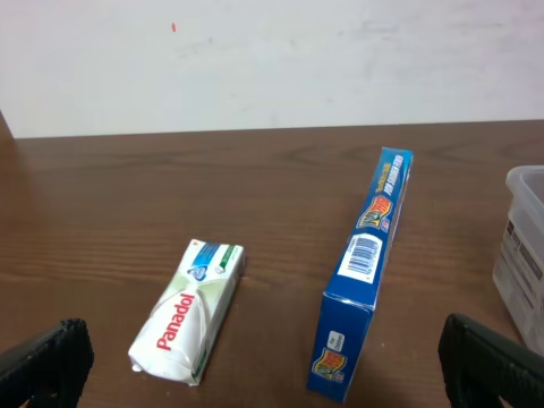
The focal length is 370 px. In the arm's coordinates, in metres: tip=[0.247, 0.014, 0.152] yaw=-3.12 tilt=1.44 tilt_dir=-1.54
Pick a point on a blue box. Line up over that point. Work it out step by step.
Blue box: pixel (365, 272)
Going straight down, the gripper lands: below the image
Gap right in the image ≈ 0.054 m
Gap up in the image ≈ 0.080 m
Image right, in the arm's axes = (cos(yaw), sin(yaw)) = (cos(-3.12), sin(-3.12)) = (-1.000, -0.022)
Image up, in the arm's axes = (-sin(yaw), cos(yaw)) = (0.022, -1.000)
Move = gap right × image right + gap up × image up = 0.054 × (-1.000, -0.022) + 0.080 × (0.022, -1.000) = (-0.052, -0.081) m
Goal = tip + move = (0.247, 0.014) + (-0.052, -0.081) = (0.195, -0.067) m
Length of the move = √((-0.052)² + (-0.081)²) = 0.096 m
Lined up already (within 0.02 m)? 0.096 ≥ 0.02, so no
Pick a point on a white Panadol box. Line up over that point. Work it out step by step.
White Panadol box: pixel (188, 312)
Going straight down, the gripper lands: below the image
Gap right in the image ≈ -0.059 m
Gap up in the image ≈ 0.122 m
Image right, in the arm's axes = (cos(yaw), sin(yaw)) = (cos(-3.12), sin(-3.12)) = (-1.000, -0.022)
Image up, in the arm's axes = (-sin(yaw), cos(yaw)) = (0.022, -1.000)
Move = gap right × image right + gap up × image up = -0.059 × (-1.000, -0.022) + 0.122 × (0.022, -1.000) = (0.062, -0.121) m
Goal = tip + move = (0.247, 0.014) + (0.062, -0.121) = (0.309, -0.107) m
Length of the move = √(0.062² + (-0.121)²) = 0.136 m
Lined up already (within 0.02 m)? 0.136 ≥ 0.02, so no
